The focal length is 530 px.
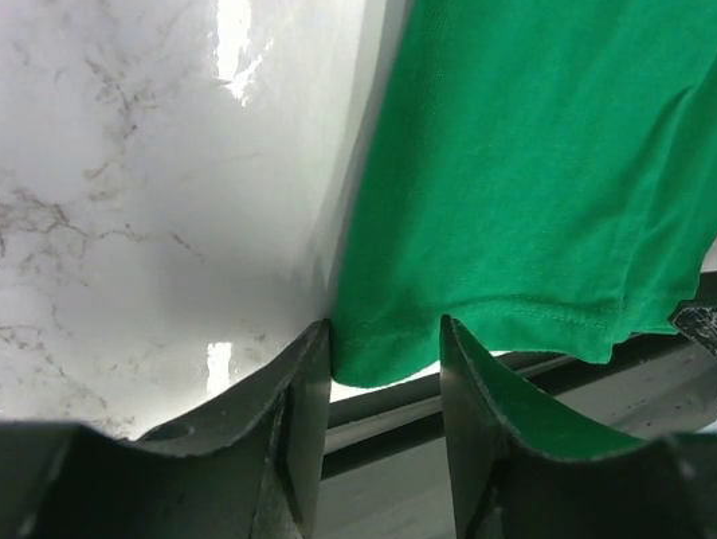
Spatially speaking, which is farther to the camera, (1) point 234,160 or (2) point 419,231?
(2) point 419,231

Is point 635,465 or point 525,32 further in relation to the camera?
point 525,32

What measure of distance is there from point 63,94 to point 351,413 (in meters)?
0.129

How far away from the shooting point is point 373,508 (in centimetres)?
21.4

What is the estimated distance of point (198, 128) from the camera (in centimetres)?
10.7

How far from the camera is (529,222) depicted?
168 mm

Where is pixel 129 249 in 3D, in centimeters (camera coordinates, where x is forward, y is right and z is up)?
(11.3, -4.8, 0.4)

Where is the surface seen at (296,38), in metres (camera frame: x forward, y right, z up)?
(0.107, -0.013, 0.047)

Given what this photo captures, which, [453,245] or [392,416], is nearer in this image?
[453,245]

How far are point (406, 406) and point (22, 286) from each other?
132 millimetres

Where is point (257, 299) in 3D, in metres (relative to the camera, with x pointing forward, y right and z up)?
(0.136, -0.026, -0.008)

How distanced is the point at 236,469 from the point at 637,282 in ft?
0.646

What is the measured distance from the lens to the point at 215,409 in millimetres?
87

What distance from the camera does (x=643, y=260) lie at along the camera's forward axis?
0.675ft

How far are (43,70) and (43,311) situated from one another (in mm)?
48

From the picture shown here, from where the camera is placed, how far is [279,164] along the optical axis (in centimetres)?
12.0

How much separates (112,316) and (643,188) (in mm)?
176

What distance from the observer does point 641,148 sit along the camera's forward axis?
177 mm

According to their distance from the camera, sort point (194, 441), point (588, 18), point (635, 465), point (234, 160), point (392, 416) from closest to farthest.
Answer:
point (635, 465), point (194, 441), point (234, 160), point (588, 18), point (392, 416)

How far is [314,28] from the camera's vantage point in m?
0.108

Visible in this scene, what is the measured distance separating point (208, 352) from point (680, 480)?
121 millimetres

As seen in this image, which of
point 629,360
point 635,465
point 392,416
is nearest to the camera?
point 635,465

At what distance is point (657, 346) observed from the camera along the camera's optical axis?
0.971 ft
